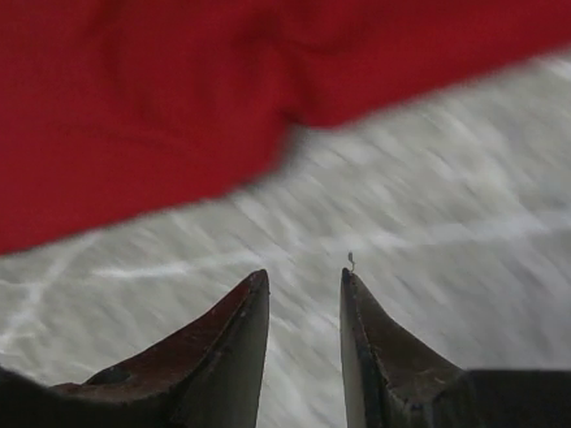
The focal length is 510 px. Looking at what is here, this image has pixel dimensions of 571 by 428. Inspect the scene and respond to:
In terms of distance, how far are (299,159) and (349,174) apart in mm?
24

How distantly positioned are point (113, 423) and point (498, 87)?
0.20m

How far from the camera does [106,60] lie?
25.9 cm

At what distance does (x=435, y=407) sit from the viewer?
0.04 metres

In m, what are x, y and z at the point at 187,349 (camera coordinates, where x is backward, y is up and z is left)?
(-0.091, -0.024, 0.017)

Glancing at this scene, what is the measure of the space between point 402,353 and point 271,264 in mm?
169

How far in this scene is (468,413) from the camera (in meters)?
0.03

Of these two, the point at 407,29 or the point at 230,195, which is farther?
the point at 230,195

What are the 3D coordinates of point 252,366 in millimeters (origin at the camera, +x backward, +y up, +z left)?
(-117, -35, 7)

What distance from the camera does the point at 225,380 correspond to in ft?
0.29

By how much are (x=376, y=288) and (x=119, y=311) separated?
0.483 ft

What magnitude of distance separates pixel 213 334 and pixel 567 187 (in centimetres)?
16.7

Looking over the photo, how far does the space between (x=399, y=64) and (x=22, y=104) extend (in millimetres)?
203

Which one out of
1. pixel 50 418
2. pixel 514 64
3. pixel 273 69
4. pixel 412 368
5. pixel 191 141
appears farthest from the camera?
pixel 191 141

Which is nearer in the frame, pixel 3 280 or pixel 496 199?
pixel 496 199

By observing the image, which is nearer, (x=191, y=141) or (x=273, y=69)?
(x=273, y=69)

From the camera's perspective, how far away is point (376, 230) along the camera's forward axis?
9.11 inches

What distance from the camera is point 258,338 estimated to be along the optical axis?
0.419ft

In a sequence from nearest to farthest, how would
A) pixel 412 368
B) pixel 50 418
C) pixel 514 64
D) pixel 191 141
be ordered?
1. pixel 50 418
2. pixel 412 368
3. pixel 514 64
4. pixel 191 141

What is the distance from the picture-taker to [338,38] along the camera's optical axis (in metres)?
0.21

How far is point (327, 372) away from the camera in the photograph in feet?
0.83

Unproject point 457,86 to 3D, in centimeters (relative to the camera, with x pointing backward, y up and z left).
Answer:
(-20.5, 5.2, -7.0)

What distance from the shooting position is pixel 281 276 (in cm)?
25.2
